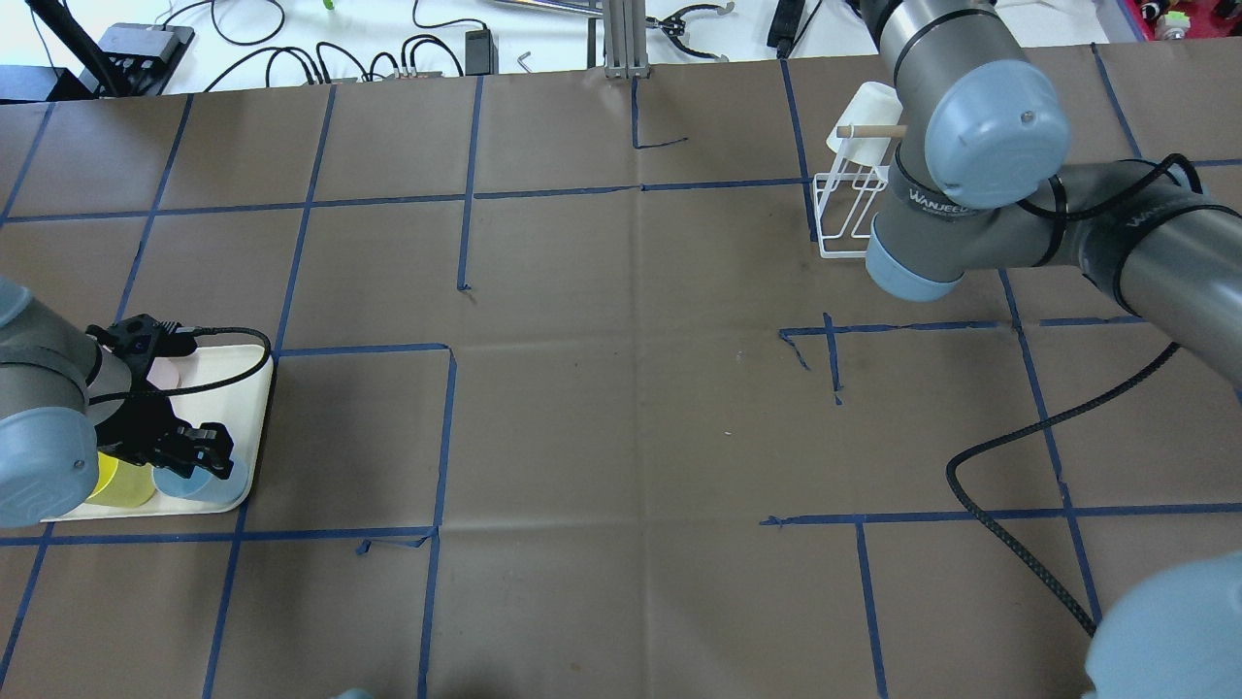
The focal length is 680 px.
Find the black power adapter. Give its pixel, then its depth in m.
(481, 52), 1.200 m
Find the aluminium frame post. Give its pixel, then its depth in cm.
(625, 26), 98.1 cm
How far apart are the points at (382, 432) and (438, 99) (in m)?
0.552
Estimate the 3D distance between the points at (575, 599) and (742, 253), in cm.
49.6
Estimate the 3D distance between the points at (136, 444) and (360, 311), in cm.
34.2
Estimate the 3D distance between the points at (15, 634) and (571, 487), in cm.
65.3
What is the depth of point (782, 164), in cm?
98.7
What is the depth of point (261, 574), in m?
0.790
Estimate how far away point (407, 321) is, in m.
0.911
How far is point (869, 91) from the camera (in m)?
0.826
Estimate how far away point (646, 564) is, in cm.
76.9
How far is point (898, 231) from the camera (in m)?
0.516
